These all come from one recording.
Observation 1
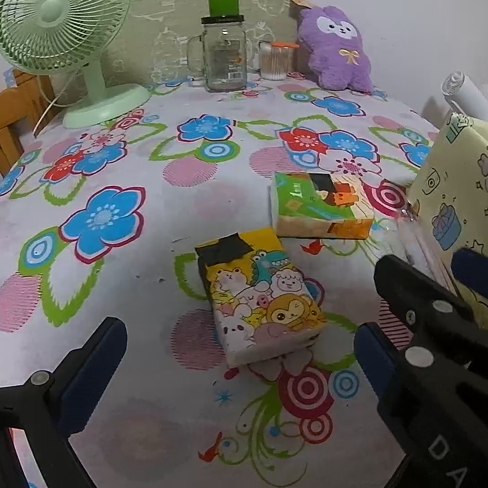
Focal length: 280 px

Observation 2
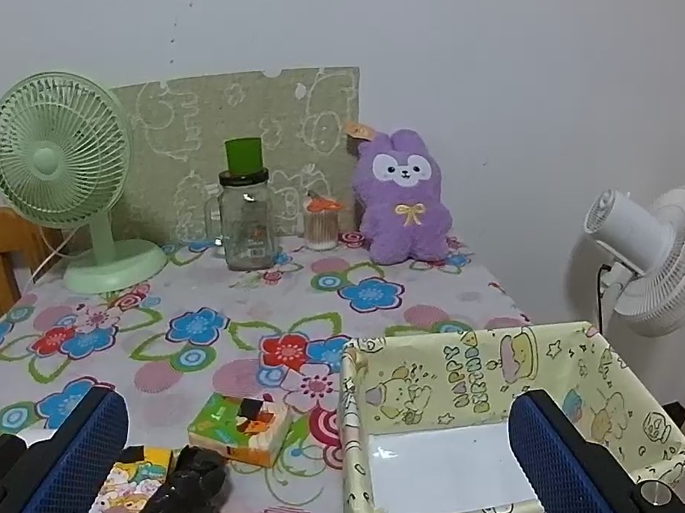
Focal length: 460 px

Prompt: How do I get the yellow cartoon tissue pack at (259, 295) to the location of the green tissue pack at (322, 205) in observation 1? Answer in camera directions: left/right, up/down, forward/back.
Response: 2.0 in to the right, 2.1 in up, 2.1 in forward.

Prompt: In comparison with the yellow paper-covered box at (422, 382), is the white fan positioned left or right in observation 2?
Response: Right.

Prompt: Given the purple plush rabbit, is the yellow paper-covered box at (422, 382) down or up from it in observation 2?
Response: Down.

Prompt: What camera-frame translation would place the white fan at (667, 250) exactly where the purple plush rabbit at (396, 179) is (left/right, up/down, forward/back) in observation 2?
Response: 19.3 in to the left, 4.1 in up, 1.7 in forward.

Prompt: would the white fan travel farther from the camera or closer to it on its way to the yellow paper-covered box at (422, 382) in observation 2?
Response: Closer.

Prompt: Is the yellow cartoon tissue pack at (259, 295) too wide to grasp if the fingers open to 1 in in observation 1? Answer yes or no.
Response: Yes.

